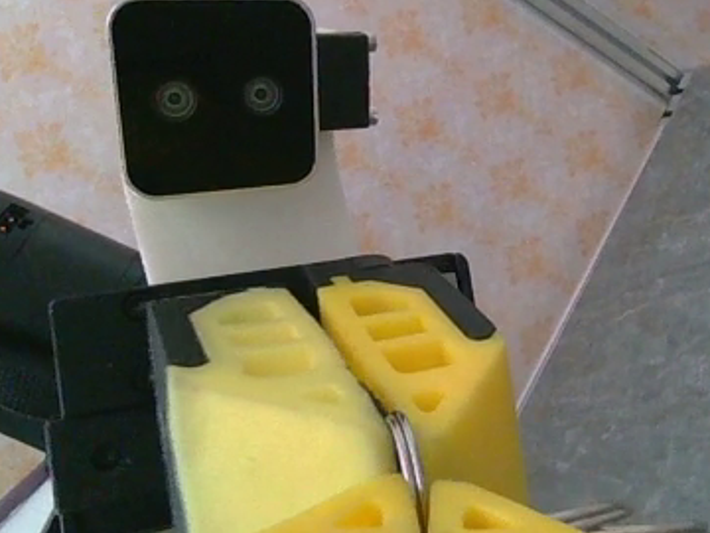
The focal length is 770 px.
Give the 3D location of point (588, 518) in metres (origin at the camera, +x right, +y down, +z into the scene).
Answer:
(0.182, 0.195, 0.593)

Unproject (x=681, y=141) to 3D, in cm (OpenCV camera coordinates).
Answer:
(32.5, -12.4, 73.4)

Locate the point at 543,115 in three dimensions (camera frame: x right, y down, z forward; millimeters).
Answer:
(212, -170, 845)

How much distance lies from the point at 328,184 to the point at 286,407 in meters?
0.083

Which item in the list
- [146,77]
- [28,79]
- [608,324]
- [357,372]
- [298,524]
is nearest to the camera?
[298,524]

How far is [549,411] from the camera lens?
2.385ft

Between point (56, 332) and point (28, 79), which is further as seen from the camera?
point (28, 79)

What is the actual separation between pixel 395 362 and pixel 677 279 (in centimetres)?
57.8

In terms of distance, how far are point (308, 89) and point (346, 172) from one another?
0.649 meters

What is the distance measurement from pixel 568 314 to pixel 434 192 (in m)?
0.194

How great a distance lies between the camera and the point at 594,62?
0.847 metres

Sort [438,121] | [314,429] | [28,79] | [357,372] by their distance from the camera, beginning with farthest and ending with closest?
[438,121] > [28,79] > [357,372] > [314,429]

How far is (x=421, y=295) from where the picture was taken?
14.8 cm

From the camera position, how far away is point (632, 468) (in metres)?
0.577

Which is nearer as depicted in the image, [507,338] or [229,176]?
[229,176]

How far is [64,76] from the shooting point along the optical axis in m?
0.758

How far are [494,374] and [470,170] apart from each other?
2.418 ft

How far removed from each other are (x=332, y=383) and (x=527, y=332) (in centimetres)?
79.0

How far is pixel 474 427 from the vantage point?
110 mm

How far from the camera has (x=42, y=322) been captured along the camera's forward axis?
251 millimetres

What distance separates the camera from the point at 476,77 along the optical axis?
0.827m

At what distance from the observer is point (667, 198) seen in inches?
27.89
